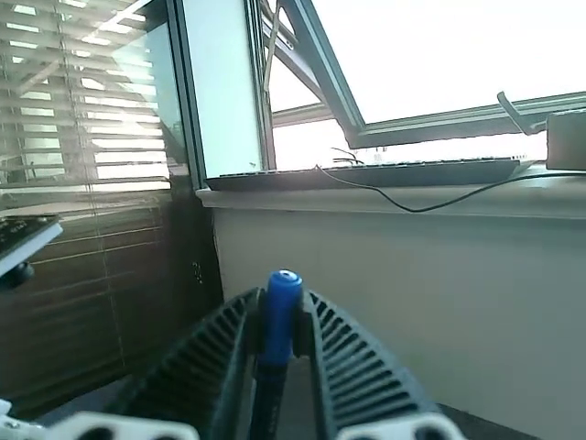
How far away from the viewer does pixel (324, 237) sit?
Maybe 58.0 centimeters.
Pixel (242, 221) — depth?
Looks like 70.5 centimeters.
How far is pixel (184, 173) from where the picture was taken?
Pixel (184, 173) sits about 77.5 centimeters away.
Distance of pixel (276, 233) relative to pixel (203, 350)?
I'd say 55.2 centimeters.
